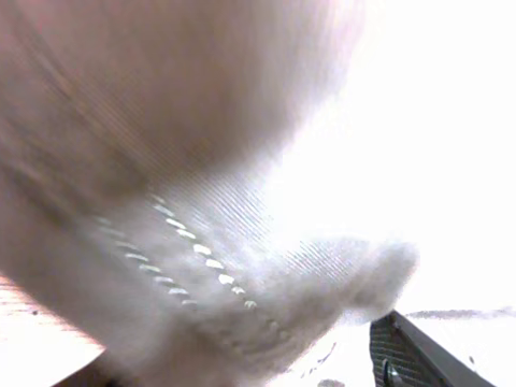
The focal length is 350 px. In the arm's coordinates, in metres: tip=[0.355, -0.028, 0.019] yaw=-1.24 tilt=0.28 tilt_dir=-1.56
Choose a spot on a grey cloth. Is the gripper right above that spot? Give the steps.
Grey cloth: at (126, 111)
Where the gripper would land: (255, 237)
Offset right in the picture ≈ -0.035 m
Offset up in the picture ≈ 0.047 m
Picture right, in the arm's axes = (cos(yaw), sin(yaw)) = (cos(-1.24), sin(-1.24)) = (0.325, -0.946)
Picture up, in the arm's axes = (-sin(yaw), cos(yaw)) = (0.946, 0.325)
Move = offset right * picture right + offset up * picture up = -0.035 * (0.325, -0.946) + 0.047 * (0.946, 0.325) = (0.033, 0.048) m
New position = tip + move = (0.355, -0.028) + (0.033, 0.048) = (0.388, 0.020) m
Length of the move = sqrt(0.033^2 + 0.048^2) = 0.058 m
Lined up (within 0.02 m)? 0.058 >= 0.02, so no
